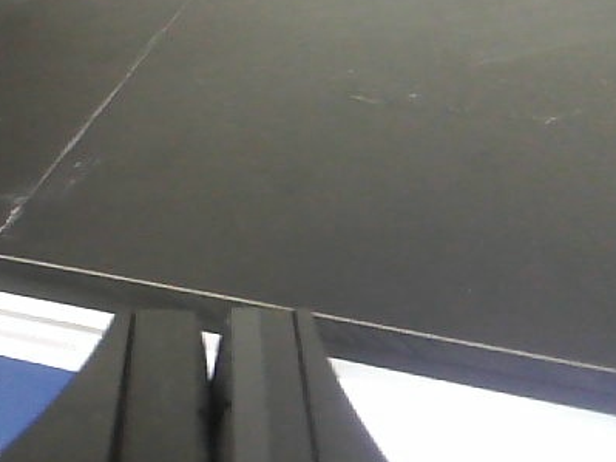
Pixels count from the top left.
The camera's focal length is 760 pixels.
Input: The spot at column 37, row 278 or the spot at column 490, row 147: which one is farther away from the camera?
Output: The spot at column 490, row 147
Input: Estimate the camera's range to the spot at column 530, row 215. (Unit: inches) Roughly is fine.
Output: 14 inches
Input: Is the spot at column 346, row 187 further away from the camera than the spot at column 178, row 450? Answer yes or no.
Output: Yes
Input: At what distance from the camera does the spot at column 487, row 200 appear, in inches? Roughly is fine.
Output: 14 inches
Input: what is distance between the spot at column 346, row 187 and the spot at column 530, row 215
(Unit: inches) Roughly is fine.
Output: 3 inches
